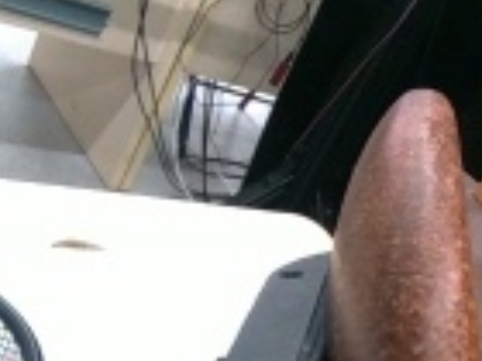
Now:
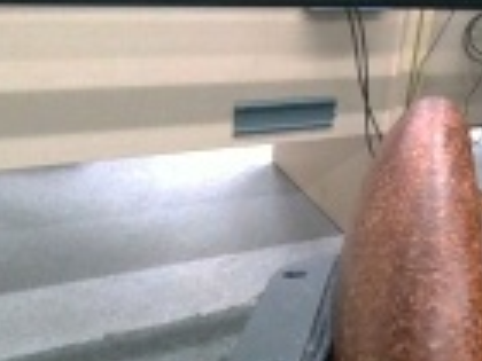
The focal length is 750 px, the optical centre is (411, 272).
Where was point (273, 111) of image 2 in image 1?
out of view
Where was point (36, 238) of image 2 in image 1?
out of view
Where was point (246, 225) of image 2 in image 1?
out of view
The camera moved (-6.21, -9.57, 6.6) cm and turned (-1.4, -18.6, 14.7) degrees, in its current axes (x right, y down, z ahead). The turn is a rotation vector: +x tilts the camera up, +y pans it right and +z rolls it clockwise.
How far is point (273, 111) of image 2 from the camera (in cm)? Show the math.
In image 1: out of view, so can't triangulate
Depth ≈ 142.5 cm
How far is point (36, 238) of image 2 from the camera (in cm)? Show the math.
In image 1: out of view, so can't triangulate
Depth ≈ 160.4 cm
